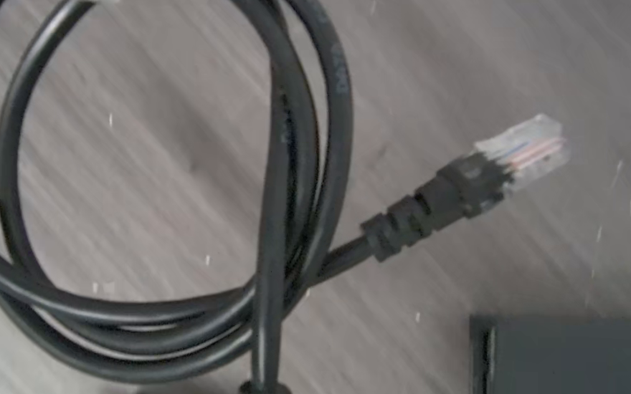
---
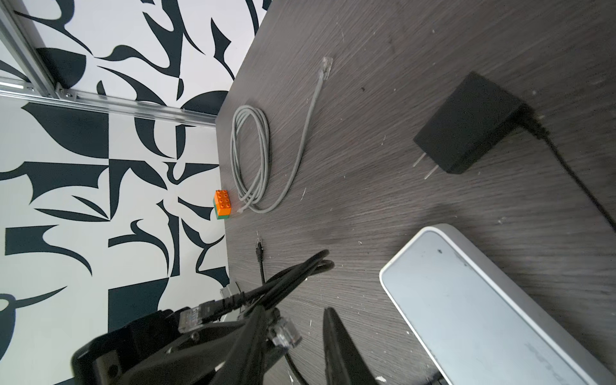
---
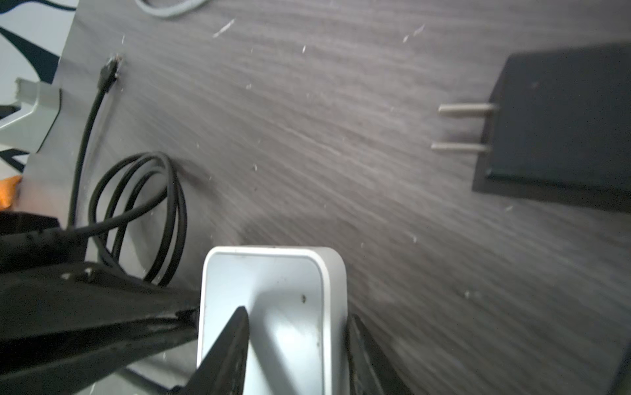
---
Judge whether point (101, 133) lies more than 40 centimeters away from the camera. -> No.
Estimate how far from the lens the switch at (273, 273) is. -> 9 centimeters.
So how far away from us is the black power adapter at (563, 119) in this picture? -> 6 centimeters.
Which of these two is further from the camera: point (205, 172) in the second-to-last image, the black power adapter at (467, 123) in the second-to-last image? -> Point (205, 172) in the second-to-last image.
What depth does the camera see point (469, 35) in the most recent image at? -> 9 centimeters.
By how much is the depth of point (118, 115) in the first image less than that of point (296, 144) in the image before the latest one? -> 14 centimeters.
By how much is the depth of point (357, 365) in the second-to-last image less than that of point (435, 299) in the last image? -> 2 centimeters.
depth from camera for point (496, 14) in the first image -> 24 centimeters.
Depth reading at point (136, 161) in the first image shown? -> 19 centimeters.
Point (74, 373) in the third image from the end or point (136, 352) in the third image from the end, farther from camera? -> Point (74, 373) in the third image from the end.
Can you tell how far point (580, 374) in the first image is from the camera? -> 20 centimeters.
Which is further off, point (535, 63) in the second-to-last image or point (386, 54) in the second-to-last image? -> Point (386, 54) in the second-to-last image.
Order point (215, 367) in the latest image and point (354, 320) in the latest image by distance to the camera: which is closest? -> Point (215, 367) in the latest image.
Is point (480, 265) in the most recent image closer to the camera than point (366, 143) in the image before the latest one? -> Yes.
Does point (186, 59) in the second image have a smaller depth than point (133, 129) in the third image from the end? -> No.
